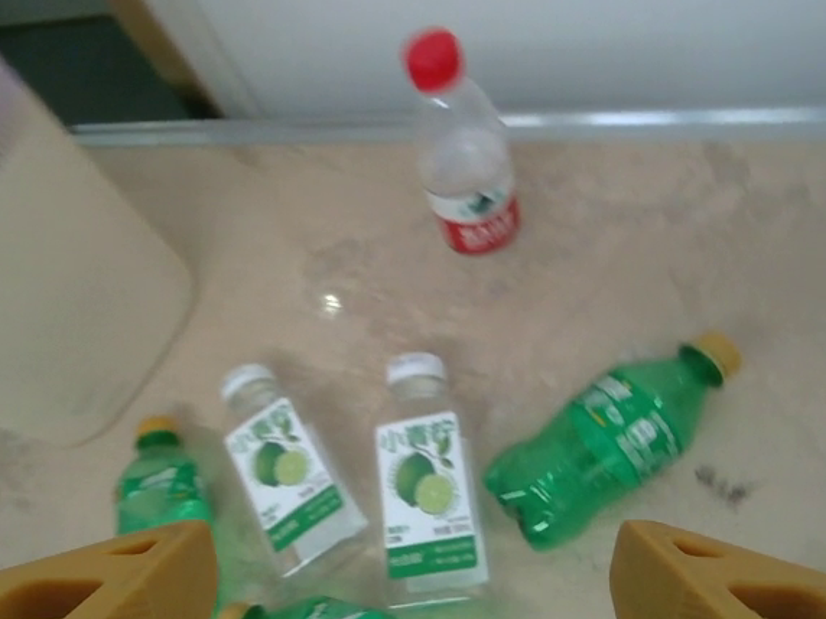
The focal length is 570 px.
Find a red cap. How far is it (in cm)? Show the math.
Position in the image: (433, 56)
Edge pixels: (424, 30), (443, 88)
Span in the image = √((443 - 424)² + (88 - 30)²) = 61 px
True span ≈ 3.2 cm
Distance = focal length × true span / span in the image = 570 × 3.2 / 61 = 29.9 cm
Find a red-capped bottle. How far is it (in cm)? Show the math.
Position in the image: (465, 166)
Edge pixels: (419, 148), (504, 132)
Span in the image = √((504 - 419)² + (148 - 132)²) = 86 px
True span ≈ 5.6 cm
Distance = focal length × true span / span in the image = 570 × 5.6 / 86 = 37.1 cm
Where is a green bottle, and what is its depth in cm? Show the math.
Position in the image: (617, 433)
Edge pixels: (510, 515), (734, 344)
Span in the image = √((734 - 510)² + (515 - 344)²) = 282 px
True span ≈ 16.0 cm
Distance = focal length × true span / span in the image = 570 × 16.0 / 282 = 32.3 cm
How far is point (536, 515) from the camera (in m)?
0.31
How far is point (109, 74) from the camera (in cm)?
253.2
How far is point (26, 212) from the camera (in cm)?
36.4
